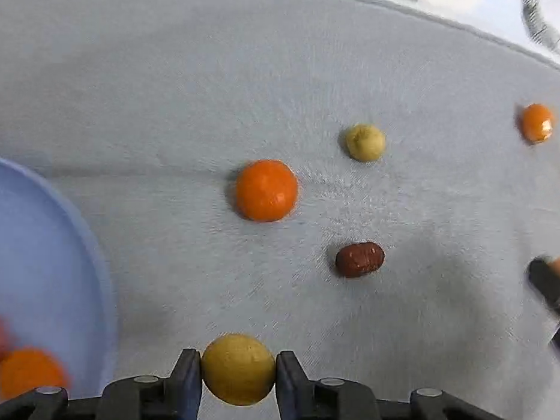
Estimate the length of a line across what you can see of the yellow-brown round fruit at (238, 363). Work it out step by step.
Actual size ≈ 2.2 cm
Opposite edges: (238, 334), (238, 405)
Apparent size = 405 − 334 = 71 px
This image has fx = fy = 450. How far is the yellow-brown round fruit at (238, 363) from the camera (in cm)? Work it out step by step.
Distance from the camera = focal length × actual size ÷ apparent size = 450 × 2.2 ÷ 71 = 13.9 cm
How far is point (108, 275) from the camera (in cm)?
23.5
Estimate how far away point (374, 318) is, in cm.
26.2
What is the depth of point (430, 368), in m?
0.26
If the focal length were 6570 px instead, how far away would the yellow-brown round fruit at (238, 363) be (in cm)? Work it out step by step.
Distance from the camera = focal length × actual size ÷ apparent size = 6570 × 2.2 ÷ 71 = 203.6 cm
